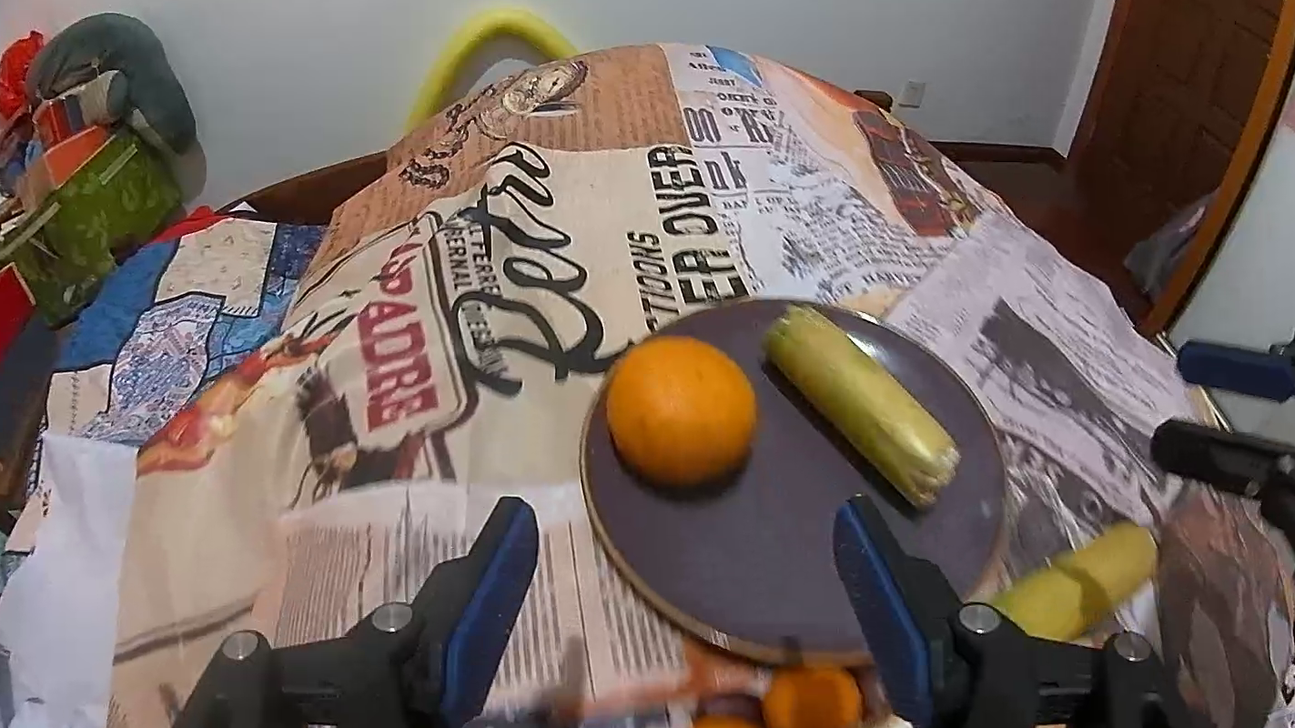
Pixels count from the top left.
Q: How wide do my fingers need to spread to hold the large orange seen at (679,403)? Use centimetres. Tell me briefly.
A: Around 6.0 cm, I'd say.
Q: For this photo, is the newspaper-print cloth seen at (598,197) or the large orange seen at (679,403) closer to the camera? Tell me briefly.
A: The large orange is closer to the camera.
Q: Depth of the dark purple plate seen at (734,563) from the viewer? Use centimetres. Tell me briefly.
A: Its depth is about 21.3 cm.
